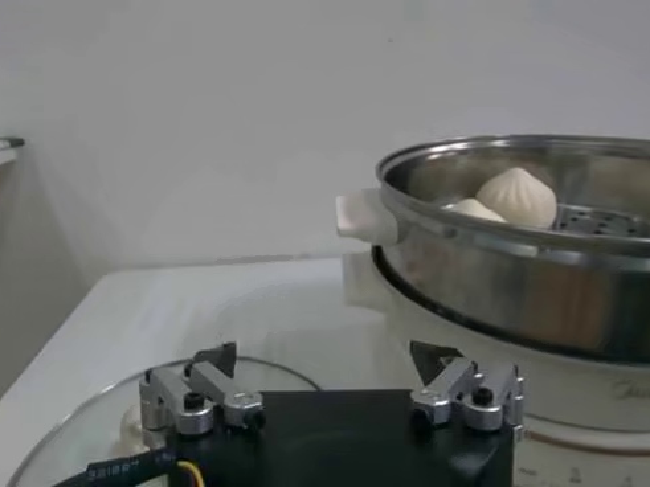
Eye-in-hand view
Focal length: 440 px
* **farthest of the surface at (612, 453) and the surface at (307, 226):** the surface at (307, 226)
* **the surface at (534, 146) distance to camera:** 46 cm
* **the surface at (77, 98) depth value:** 60 cm
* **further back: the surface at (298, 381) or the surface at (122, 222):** the surface at (122, 222)
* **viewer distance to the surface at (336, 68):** 61 cm
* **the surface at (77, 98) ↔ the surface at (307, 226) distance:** 39 cm
